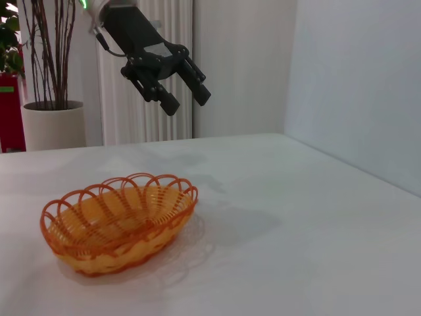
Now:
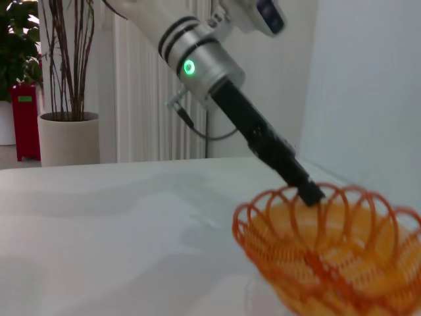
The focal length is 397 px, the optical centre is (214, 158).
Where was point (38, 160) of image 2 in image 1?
[23, 150]
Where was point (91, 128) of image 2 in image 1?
[76, 116]
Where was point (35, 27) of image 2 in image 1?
[14, 16]
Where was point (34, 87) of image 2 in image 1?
[16, 77]
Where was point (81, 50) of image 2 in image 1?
[63, 37]
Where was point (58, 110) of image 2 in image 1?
[42, 100]
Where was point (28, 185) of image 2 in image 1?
[19, 167]
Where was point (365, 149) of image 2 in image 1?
[346, 121]
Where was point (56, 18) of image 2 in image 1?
[36, 5]
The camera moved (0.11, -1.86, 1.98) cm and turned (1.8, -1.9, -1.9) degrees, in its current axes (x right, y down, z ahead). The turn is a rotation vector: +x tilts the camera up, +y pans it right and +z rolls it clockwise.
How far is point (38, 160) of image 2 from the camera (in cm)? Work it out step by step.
Same point in image 1: (23, 150)
Lens distortion: small
Corrected for the turn = (23, 150) rotated by (-1.8, 1.9, 1.9) degrees = (39, 156)
Parallax in y = 156 - 160 = -4 px, too small to triangulate
Depth ≈ 279.6 cm
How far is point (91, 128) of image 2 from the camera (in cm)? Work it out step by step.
Same point in image 1: (76, 116)
Lens distortion: small
Corrected for the turn = (76, 116) rotated by (-1.8, 1.9, 1.9) degrees = (92, 125)
Parallax in y = 125 - 128 = -3 px, too small to triangulate
Depth ≈ 200.3 cm
